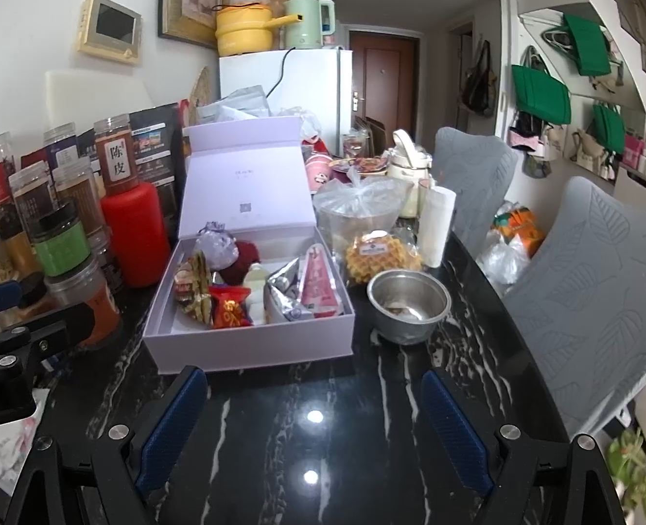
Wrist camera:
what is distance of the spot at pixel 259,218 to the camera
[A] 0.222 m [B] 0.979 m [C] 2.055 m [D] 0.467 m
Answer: D
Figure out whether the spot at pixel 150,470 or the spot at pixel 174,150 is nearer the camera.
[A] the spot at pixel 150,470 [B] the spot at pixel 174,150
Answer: A
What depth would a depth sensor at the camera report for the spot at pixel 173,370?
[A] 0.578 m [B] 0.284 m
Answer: B
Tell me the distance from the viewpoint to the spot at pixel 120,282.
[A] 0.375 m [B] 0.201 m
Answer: A
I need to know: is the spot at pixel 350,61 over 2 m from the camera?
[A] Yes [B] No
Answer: B
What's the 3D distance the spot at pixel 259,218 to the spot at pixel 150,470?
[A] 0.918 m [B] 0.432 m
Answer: B
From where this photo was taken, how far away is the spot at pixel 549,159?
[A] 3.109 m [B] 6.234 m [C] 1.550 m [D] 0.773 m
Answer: C
